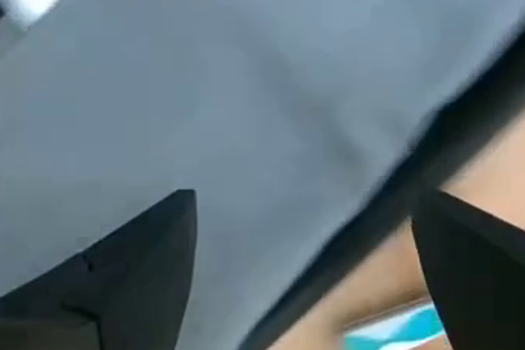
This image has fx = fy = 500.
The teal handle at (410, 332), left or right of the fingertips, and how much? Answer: Right: 4.0 centimetres.
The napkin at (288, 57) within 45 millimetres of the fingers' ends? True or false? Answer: False.
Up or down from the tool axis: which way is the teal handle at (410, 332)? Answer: Down.
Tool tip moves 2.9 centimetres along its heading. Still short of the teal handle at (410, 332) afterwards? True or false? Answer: True.
